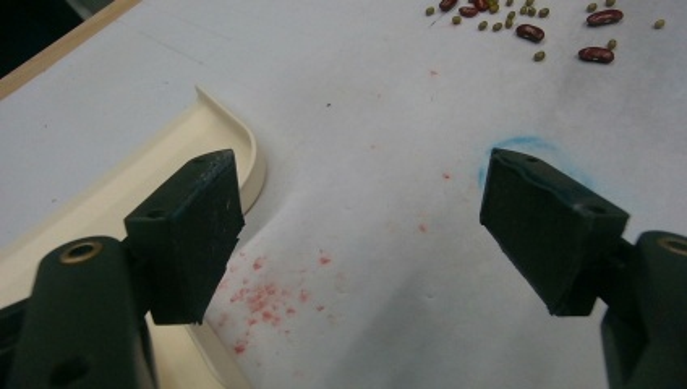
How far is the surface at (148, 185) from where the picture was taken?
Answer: 0.206 m
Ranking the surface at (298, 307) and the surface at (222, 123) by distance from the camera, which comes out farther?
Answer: The surface at (222, 123)
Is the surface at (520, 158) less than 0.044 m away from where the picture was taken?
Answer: No
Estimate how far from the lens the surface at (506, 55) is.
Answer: 0.195 m
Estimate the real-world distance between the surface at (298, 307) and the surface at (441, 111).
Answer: 0.122 m
